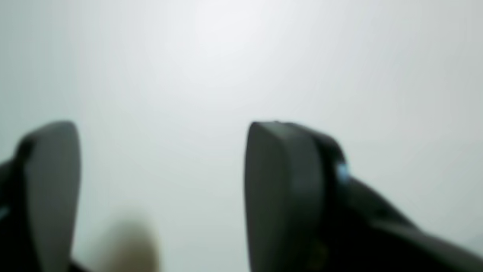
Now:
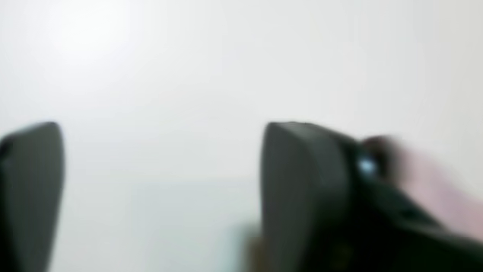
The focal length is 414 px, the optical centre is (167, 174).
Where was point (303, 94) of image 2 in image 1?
out of view
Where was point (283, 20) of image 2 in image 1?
out of view
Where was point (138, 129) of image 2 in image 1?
[430, 119]
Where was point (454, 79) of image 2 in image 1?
out of view
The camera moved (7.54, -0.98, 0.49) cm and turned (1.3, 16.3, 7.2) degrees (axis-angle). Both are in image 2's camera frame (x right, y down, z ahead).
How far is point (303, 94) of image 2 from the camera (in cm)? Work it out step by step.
Match in image 1: out of view, so can't triangulate
Depth by eye ≈ 27.2 cm
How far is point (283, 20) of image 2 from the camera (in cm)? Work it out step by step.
Match in image 1: out of view, so can't triangulate
Depth by eye ≈ 27.2 cm
